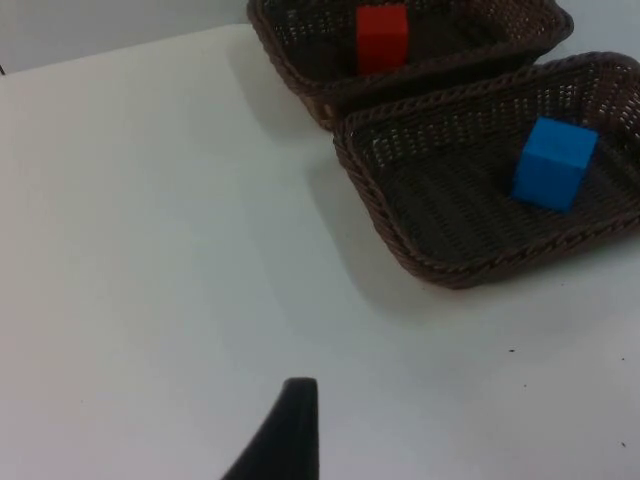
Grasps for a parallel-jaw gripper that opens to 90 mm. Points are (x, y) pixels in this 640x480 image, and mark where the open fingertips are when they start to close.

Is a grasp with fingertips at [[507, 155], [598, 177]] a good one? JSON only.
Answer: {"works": true}

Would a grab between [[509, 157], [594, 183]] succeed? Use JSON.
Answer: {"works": true}

